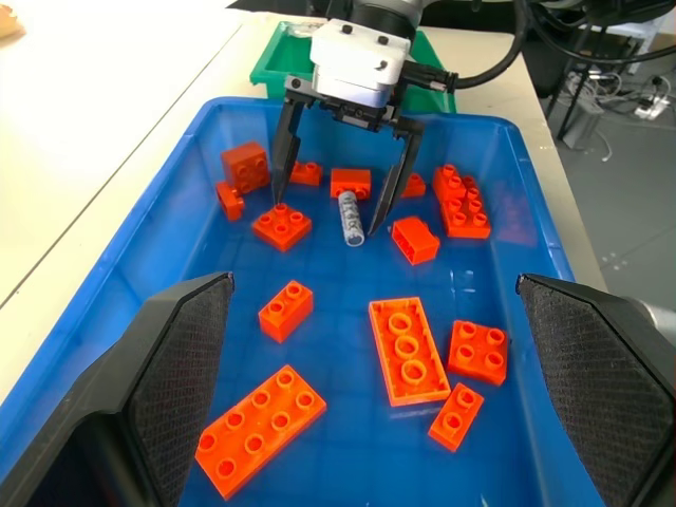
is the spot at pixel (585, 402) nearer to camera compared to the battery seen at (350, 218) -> yep
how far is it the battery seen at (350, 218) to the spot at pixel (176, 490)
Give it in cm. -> Somewhere around 23.9 cm.
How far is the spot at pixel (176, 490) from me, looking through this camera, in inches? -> About 2.6 in.
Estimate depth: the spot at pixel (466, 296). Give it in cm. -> Roughly 26.0 cm from the viewpoint.
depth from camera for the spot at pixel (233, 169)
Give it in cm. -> Close to 30.8 cm.
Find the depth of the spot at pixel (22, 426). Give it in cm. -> Somewhere near 14.9 cm.
